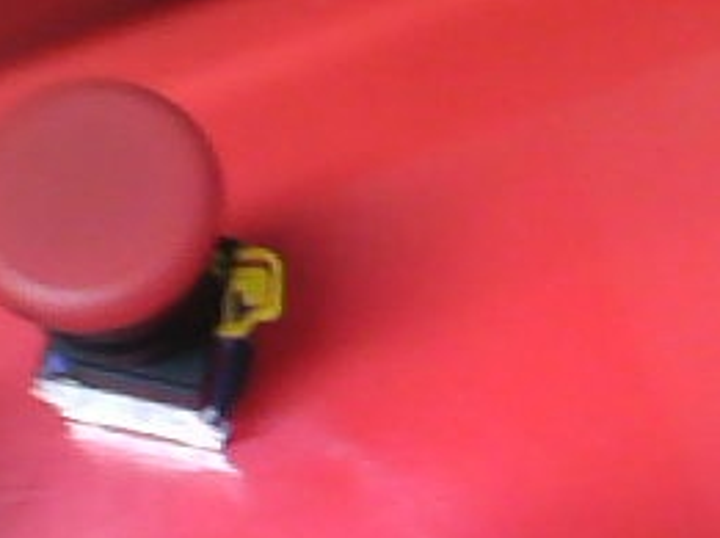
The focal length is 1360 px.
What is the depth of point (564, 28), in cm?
27.3
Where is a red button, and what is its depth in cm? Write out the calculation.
Pixel: (95, 180)
Opposite edges: (93, 81), (93, 332)
Span in the image = 332 - 81 = 251 px
Physical span: about 3.6 cm
Distance = focal length * physical span / span in the image = 1360 * 3.6 / 251 = 19.5 cm
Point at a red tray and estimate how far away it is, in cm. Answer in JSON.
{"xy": [702, 429], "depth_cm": 24.9}
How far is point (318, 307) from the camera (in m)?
0.261
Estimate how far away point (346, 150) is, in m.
0.269
